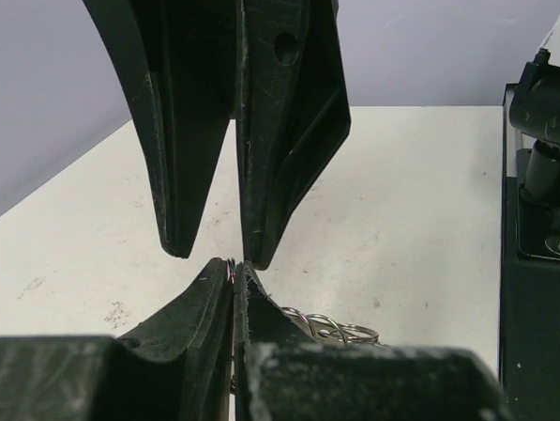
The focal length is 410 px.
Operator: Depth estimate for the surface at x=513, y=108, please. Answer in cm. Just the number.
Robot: 39.9
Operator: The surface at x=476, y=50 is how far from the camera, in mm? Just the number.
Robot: 668
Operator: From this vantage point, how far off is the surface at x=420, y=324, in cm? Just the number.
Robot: 35.8
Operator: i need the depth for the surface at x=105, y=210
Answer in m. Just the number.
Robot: 0.589
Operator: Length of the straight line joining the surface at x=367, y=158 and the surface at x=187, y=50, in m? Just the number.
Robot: 0.460
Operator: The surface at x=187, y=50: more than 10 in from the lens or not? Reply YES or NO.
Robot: NO.
